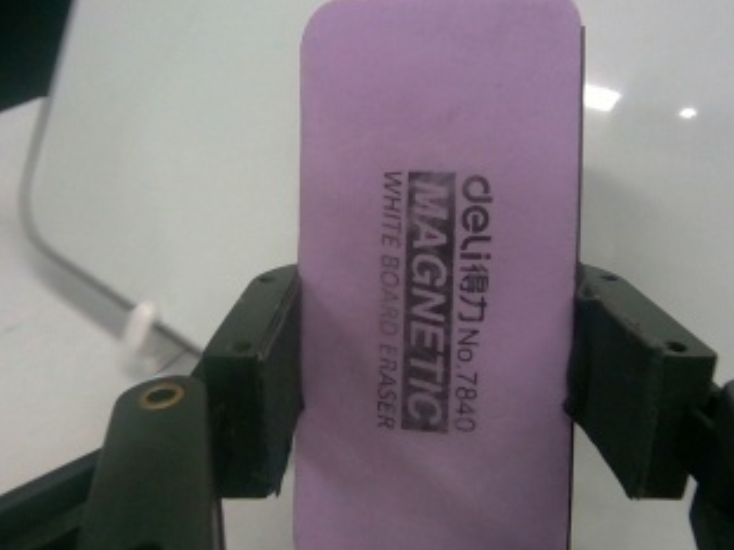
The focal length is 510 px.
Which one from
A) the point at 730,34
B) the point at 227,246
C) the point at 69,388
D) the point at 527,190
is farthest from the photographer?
the point at 69,388

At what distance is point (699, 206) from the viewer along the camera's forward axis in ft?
0.44

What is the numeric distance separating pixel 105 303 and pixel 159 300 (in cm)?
6.9

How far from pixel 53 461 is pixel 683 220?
24.5cm

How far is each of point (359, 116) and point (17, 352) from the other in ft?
0.82

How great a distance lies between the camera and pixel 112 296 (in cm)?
24.3

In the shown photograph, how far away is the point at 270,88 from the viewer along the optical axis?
20.1 cm

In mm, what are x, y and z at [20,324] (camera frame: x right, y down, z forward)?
(-177, 25, 268)

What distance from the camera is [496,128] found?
0.08 m

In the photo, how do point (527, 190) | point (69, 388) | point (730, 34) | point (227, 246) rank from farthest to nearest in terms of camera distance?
point (69, 388)
point (227, 246)
point (730, 34)
point (527, 190)

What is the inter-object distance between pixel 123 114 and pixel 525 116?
220 millimetres

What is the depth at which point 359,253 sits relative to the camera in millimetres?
83

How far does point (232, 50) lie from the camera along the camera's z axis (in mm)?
210

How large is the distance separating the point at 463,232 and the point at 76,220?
23.8 centimetres

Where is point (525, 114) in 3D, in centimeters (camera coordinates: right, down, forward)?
(2.4, -2.4, 7.7)

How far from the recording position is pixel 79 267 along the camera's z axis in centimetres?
25.5

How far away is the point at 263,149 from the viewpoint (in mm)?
202

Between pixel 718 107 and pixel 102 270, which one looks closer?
pixel 718 107

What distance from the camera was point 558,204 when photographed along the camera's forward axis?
0.254ft

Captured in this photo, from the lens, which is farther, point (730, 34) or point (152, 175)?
point (152, 175)

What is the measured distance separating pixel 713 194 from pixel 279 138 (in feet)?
0.48

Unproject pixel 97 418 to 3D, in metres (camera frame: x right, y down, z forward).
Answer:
(-0.117, 0.063, 0.226)

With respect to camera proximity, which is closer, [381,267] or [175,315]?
[381,267]
